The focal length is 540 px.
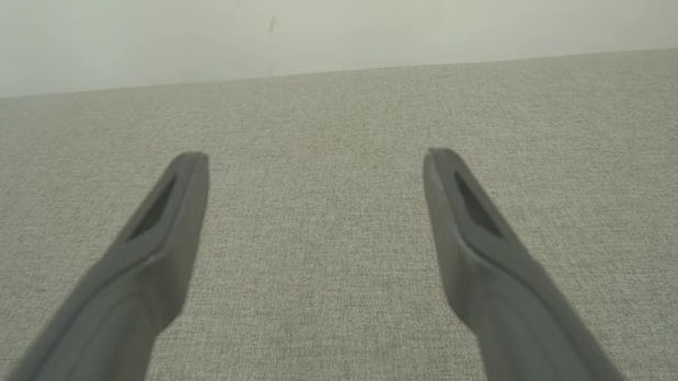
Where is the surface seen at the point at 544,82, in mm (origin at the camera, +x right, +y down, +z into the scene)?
(154, -81, 393)

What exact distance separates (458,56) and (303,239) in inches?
15.88

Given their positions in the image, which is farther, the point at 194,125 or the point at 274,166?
the point at 194,125

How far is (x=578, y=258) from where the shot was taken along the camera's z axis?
241 millimetres

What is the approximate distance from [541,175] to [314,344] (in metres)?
0.16

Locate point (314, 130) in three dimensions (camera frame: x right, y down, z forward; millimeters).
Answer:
(-16, -40, 356)

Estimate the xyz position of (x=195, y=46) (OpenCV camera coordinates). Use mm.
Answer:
(-167, -169, 613)

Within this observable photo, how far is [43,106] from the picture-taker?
0.44m

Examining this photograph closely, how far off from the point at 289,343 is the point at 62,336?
157 millimetres

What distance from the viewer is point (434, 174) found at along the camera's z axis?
0.10m

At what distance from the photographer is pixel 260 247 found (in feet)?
0.87

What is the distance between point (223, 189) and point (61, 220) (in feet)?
0.30

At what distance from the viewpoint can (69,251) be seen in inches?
10.86

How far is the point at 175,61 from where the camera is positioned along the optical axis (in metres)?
0.62

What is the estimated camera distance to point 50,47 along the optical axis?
626 millimetres

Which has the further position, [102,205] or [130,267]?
[102,205]

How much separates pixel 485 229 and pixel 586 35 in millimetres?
567

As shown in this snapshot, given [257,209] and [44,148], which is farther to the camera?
[44,148]

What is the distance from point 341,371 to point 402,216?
0.09 metres

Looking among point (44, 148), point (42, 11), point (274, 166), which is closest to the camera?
point (274, 166)

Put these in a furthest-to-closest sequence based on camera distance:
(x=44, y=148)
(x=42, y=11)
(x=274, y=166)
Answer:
(x=42, y=11) > (x=44, y=148) > (x=274, y=166)

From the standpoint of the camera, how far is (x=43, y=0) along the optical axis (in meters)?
0.60

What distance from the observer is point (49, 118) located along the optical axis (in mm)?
419
